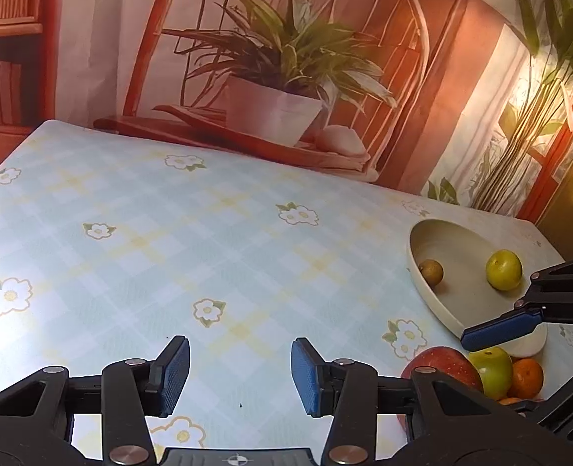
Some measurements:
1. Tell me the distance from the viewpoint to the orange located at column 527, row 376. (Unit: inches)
9.9 in, roughly.
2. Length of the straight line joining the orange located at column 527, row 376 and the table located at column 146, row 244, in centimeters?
Just about 34.2 cm.
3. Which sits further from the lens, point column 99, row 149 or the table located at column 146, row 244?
Point column 99, row 149, I'd say.
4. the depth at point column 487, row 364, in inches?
About 9.3 in.
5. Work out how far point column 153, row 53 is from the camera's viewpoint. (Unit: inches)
The camera is 17.9 in from point column 153, row 53.
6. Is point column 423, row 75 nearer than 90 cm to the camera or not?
Yes.
